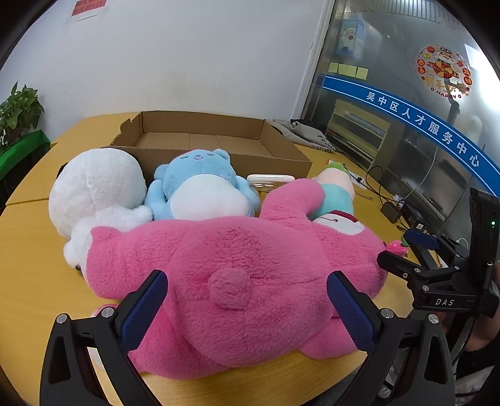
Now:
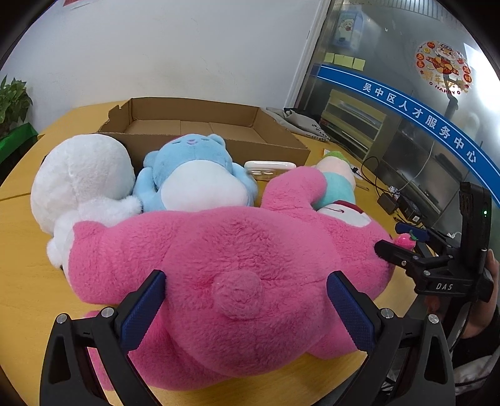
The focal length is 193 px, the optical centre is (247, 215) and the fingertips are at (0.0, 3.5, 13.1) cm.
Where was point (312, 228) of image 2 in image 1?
[304, 235]
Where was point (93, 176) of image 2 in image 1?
[109, 187]
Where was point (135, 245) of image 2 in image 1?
[146, 248]
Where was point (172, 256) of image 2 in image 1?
[178, 257]
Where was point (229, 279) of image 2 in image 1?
[222, 275]
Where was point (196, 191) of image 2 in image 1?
[202, 203]
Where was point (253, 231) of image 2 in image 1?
[245, 237]
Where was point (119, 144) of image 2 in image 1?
[132, 158]
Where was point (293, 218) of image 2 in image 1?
[286, 227]
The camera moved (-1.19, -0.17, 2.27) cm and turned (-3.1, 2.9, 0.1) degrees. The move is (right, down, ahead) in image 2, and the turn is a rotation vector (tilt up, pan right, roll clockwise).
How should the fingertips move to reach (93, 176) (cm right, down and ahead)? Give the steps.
Same point in image 1: (109, 187)
Lens distortion: too large to triangulate
Depth by eye: about 15.4 cm
Right of the camera: about -16.4 cm
Down from the camera: about -4.1 cm
From the fingertips = (right, down, depth) - fingertips = (-16.4, -4.1, 15.4) - (0.0, 3.5, 13.1) = (-16.4, -7.6, 2.3) cm
Would closing now pinch that exact spot? no
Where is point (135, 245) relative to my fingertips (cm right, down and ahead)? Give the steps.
Same point in image 1: (146, 248)
Lens distortion: too large to triangulate
Depth by eye: about 11.8 cm
Right of the camera: about -7.9 cm
Down from the camera: about 2.1 cm
From the fingertips = (right, down, depth) - fingertips = (-7.9, 2.1, 11.8) - (0.0, 3.5, 13.1) = (-7.9, -1.4, -1.3) cm
Would closing now pinch that exact spot? no
